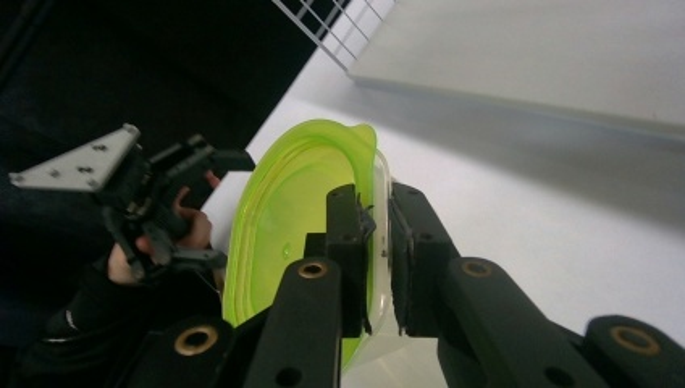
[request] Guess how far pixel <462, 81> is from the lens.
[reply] 24.5 cm
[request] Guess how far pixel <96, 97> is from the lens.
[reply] 103.1 cm
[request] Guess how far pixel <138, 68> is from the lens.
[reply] 106.5 cm
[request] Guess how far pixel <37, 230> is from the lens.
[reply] 105.4 cm
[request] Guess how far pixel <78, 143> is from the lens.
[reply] 104.1 cm
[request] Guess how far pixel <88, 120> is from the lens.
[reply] 103.8 cm
